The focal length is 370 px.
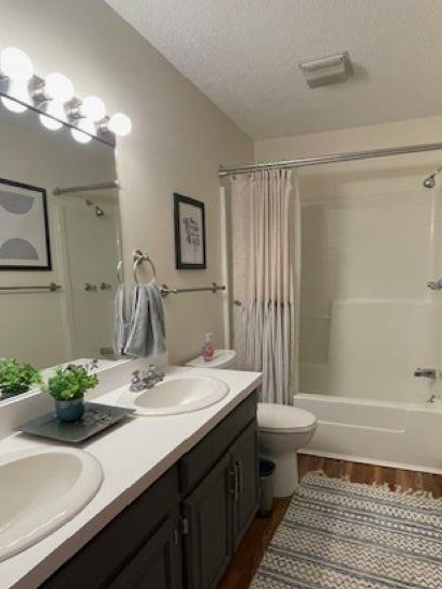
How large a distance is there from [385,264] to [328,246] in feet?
1.60

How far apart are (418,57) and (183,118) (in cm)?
125

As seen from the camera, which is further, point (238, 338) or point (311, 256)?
point (311, 256)

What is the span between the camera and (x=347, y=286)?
3.13 meters

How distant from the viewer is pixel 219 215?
2.62m

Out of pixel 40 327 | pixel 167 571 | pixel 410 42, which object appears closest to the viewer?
pixel 167 571

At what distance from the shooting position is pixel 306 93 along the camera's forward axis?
2.31m

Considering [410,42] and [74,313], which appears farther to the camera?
[410,42]

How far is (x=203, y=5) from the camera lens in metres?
1.61

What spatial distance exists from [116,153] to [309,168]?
190 cm

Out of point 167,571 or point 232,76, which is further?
point 232,76

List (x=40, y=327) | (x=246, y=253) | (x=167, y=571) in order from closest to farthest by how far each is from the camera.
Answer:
(x=167, y=571)
(x=40, y=327)
(x=246, y=253)

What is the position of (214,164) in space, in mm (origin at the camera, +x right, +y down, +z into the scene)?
(-35, -848, 2545)

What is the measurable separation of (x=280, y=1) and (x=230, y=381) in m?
1.59

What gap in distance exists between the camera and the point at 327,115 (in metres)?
2.62

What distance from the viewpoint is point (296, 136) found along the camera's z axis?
3034mm

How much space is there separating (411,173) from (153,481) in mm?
2816

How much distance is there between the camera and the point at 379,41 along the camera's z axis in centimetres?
179

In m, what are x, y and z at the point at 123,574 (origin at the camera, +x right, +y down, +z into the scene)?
(-0.23, 0.66, 0.86)

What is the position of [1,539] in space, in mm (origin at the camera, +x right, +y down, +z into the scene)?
(-404, 456, 694)

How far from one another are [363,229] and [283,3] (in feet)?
6.05

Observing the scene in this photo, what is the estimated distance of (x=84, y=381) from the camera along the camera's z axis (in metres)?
1.28

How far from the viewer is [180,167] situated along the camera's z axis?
218 cm
